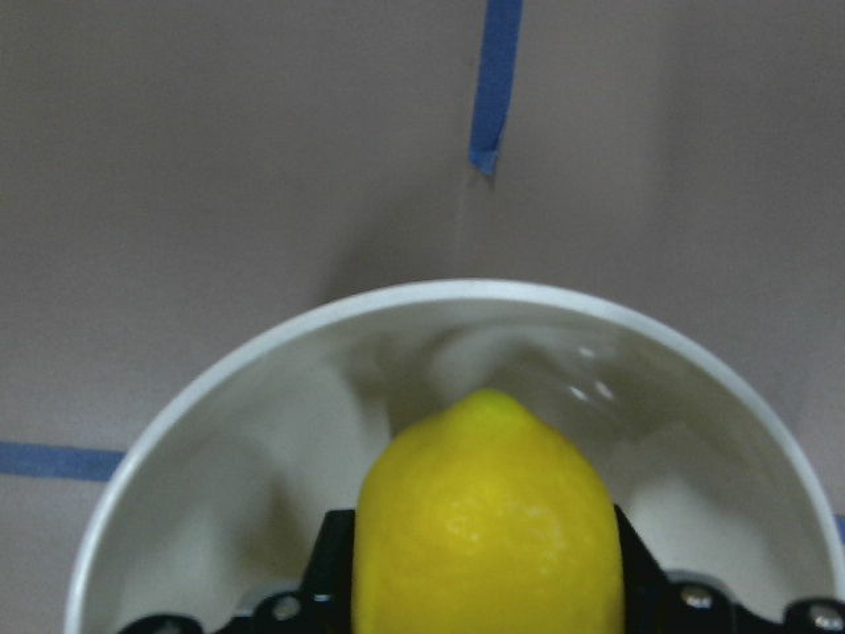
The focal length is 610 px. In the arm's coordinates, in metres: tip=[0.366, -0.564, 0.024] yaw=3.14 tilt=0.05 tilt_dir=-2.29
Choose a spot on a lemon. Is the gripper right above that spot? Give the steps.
Lemon: pixel (486, 528)
Where the gripper would land: (470, 538)
Gap right in the image ≈ 0.000 m
Gap up in the image ≈ 0.018 m
Image right, in the arm's axes = (cos(yaw), sin(yaw)) = (cos(3.14), sin(3.14)) = (-1.000, 0.002)
Image up, in the arm's axes = (-sin(yaw), cos(yaw)) = (-0.002, -1.000)
Move = gap right × image right + gap up × image up = 0.000 × (-1.000, 0.002) + 0.018 × (-0.002, -1.000) = (0.000, -0.018) m
Goal = tip + move = (0.366, -0.564) + (0.000, -0.018) = (0.366, -0.582) m
Distance to move = √(0.000² + (-0.018)²) = 0.018 m
Lined up (within 0.02 m)? 0.018 < 0.02, so yes
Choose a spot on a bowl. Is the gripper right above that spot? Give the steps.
Bowl: pixel (436, 296)
Where the gripper would land: (470, 538)
Gap right in the image ≈ -0.008 m
Gap up in the image ≈ 0.064 m
Image right, in the arm's axes = (cos(yaw), sin(yaw)) = (cos(3.14), sin(3.14)) = (-1.000, 0.002)
Image up, in the arm's axes = (-sin(yaw), cos(yaw)) = (-0.002, -1.000)
Move = gap right × image right + gap up × image up = -0.008 × (-1.000, 0.002) + 0.064 × (-0.002, -1.000) = (0.008, -0.064) m
Goal = tip + move = (0.366, -0.564) + (0.008, -0.064) = (0.374, -0.628) m
Distance to move = √(0.008² + (-0.064)²) = 0.064 m
Lined up (within 0.02 m)? 0.064 ≥ 0.02, so no
